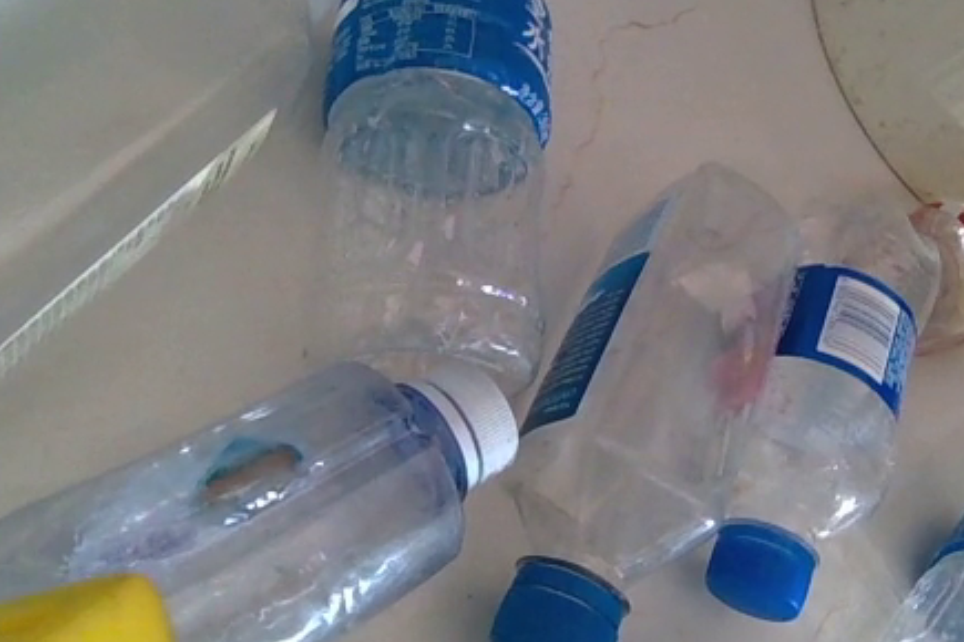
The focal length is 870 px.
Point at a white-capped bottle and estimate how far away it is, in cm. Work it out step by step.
Location: (442, 52)
Opposite edges: (326, 127), (547, 140)
Apparent span = √((547 − 326)² + (140 − 127)²) = 221 px
Physical span ≈ 5.9 cm
Depth = focal length × physical span ÷ apparent span = 870 × 5.9 ÷ 221 = 23.2 cm
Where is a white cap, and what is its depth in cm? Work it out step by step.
Location: (470, 404)
Opposite edges: (443, 366), (501, 471)
Apparent span = √((501 − 443)² + (471 − 366)²) = 120 px
Physical span ≈ 2.9 cm
Depth = focal length × physical span ÷ apparent span = 870 × 2.9 ÷ 120 = 21.0 cm
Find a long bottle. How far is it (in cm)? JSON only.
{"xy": [293, 516], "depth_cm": 17.5}
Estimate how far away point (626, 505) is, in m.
0.223
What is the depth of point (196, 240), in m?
0.229
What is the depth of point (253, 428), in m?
0.184
